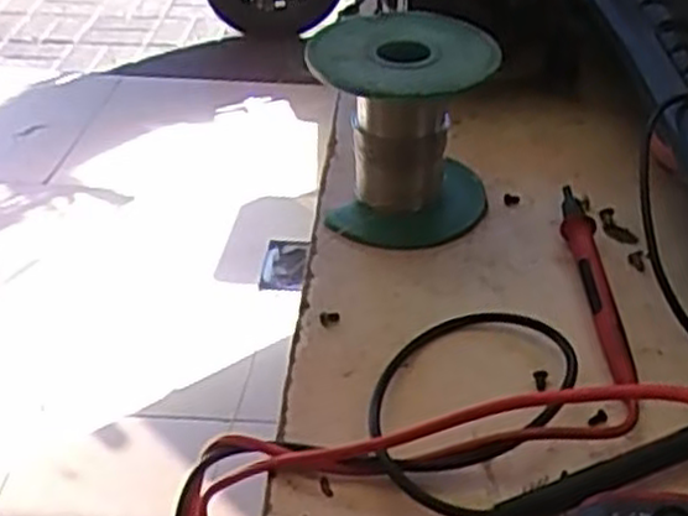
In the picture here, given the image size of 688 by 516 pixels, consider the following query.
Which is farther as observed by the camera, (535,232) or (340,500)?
(535,232)

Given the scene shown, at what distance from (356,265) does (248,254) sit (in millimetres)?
1108

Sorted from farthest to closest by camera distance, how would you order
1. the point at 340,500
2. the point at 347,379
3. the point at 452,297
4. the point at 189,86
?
the point at 189,86, the point at 452,297, the point at 347,379, the point at 340,500

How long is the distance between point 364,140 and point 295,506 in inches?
5.73

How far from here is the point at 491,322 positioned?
0.299 meters

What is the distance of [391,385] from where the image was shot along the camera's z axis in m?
0.274

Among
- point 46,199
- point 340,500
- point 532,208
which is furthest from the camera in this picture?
point 46,199

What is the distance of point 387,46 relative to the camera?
1.059 feet

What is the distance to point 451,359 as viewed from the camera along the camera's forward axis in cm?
28.8

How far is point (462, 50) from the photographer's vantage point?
31.9 centimetres

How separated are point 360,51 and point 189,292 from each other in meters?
1.143

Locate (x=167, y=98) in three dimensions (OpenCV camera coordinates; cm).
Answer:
(-36.8, -33.5, 189.7)

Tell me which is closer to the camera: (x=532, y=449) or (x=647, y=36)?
(x=532, y=449)

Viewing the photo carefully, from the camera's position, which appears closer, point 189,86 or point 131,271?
point 131,271

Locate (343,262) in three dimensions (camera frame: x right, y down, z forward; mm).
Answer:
(0, 2, 329)

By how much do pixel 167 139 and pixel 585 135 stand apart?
1.363m

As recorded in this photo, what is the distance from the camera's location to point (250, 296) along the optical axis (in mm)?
1437

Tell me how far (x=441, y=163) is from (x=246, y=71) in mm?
1660

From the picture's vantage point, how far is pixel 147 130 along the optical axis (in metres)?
1.670

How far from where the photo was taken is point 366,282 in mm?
320

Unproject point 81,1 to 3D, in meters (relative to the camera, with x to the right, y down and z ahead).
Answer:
(-0.598, -0.584, 2.076)

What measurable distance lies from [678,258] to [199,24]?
1.877 meters

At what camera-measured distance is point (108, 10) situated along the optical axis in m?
2.114
